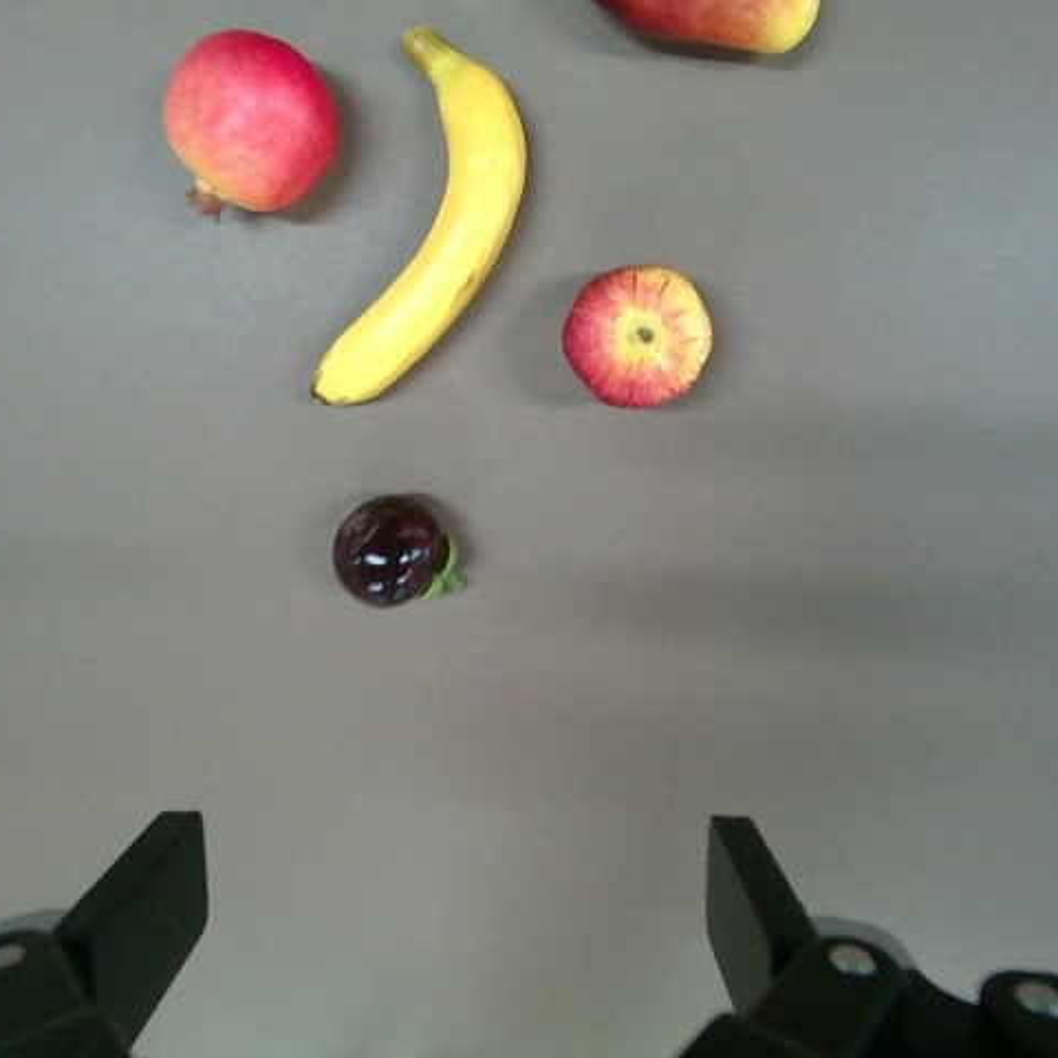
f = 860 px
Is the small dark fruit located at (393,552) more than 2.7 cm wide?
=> Yes
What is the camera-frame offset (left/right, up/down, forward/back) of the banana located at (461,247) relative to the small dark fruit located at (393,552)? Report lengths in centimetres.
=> Right by 3.7 cm, then up by 15.0 cm, then back by 2.6 cm
